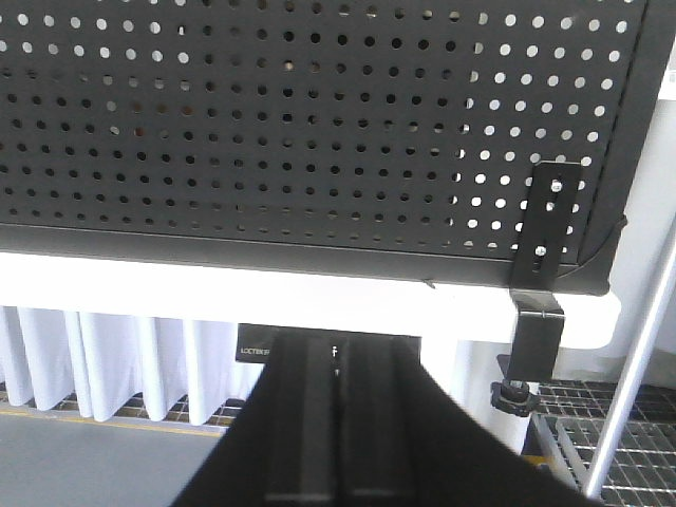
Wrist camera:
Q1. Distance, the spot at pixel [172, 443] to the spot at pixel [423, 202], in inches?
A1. 46.7

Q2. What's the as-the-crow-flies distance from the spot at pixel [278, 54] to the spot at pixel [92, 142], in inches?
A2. 5.5

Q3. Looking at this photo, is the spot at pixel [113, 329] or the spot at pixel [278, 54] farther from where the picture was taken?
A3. spot at pixel [113, 329]

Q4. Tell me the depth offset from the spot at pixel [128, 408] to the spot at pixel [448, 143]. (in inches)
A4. -41.2

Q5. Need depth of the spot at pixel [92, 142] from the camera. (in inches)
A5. 13.7

